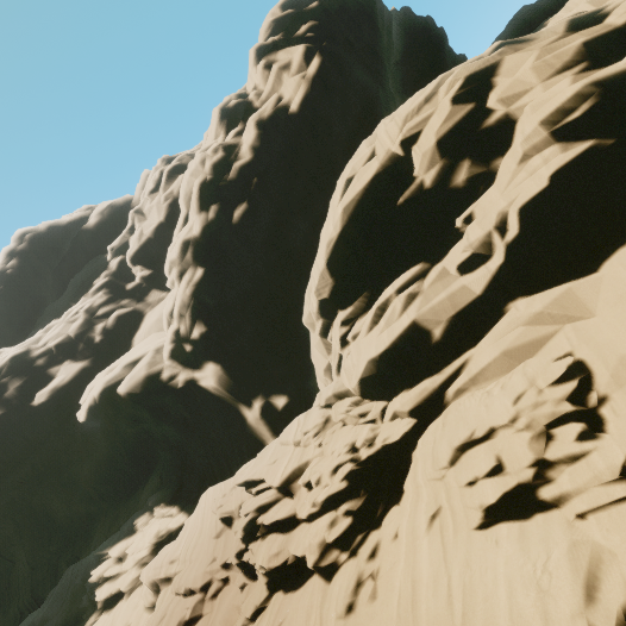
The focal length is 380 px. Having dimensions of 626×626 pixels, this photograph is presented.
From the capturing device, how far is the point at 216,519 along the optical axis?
20.5 metres

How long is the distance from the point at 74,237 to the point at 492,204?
80205mm

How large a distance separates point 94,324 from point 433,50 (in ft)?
180

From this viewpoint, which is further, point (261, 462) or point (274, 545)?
point (261, 462)

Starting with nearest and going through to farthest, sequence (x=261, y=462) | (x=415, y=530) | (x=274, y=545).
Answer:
(x=415, y=530)
(x=274, y=545)
(x=261, y=462)

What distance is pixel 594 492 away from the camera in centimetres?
797

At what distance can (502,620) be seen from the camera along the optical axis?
23.2 ft

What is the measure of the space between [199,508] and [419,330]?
57.7 feet

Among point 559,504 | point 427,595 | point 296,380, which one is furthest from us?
point 296,380

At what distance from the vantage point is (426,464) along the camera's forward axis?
1150cm

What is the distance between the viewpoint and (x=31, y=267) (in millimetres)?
72142

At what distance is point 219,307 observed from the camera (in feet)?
115

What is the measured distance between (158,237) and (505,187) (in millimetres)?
49727

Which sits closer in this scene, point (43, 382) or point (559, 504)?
point (559, 504)

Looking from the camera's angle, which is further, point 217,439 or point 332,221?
point 217,439

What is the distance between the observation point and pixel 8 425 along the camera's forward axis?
44.8 metres

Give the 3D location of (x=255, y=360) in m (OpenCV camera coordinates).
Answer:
(-4.91, 3.95, 33.90)

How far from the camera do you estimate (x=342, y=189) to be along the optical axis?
57.6ft

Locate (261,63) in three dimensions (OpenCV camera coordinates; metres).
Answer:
(-5.01, -24.50, 36.17)

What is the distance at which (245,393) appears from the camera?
3061cm

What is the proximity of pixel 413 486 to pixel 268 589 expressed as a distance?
20.9 ft

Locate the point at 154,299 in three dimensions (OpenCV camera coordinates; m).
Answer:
(-20.19, -1.97, 50.28)

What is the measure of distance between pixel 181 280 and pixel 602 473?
112ft
